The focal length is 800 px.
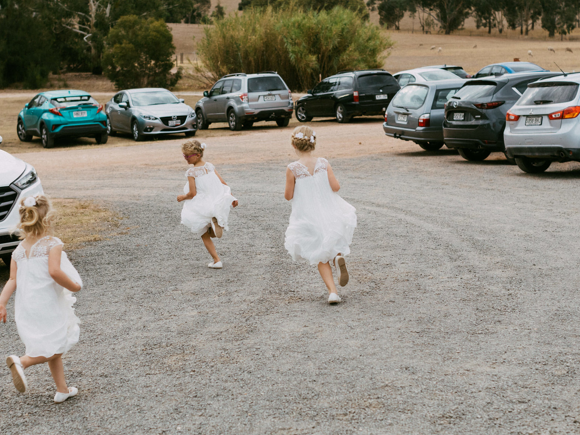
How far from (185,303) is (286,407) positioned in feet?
8.26

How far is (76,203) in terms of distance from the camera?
12.9 metres

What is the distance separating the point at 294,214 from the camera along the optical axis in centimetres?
684

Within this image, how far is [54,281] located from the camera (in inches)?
184

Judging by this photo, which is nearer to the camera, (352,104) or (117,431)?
(117,431)

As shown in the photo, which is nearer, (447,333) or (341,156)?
(447,333)

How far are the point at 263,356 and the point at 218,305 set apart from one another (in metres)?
1.44

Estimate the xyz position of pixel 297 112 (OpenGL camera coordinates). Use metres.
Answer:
(0.29, 3.98, -30.17)

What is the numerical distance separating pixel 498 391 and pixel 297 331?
1.71m

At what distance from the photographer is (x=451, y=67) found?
31.2 meters

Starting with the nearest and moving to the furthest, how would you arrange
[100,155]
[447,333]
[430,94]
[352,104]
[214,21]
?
[447,333]
[430,94]
[100,155]
[352,104]
[214,21]

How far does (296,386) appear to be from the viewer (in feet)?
15.8

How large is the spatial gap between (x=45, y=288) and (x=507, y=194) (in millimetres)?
9007

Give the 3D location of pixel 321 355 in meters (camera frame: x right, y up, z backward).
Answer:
(0.21, -0.92, -5.38)

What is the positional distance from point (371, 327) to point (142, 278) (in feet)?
9.08

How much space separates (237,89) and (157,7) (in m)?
39.7

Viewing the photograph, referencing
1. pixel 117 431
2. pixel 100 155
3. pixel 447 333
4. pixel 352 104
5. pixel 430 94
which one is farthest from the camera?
pixel 352 104

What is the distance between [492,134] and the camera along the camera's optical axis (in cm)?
1539

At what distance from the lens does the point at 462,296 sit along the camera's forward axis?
6757 mm

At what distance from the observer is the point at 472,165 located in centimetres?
1602

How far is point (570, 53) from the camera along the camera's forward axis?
69.2 metres

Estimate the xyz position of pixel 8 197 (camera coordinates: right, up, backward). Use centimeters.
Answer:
(-274, 19, -762)

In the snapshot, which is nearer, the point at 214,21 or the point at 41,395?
the point at 41,395
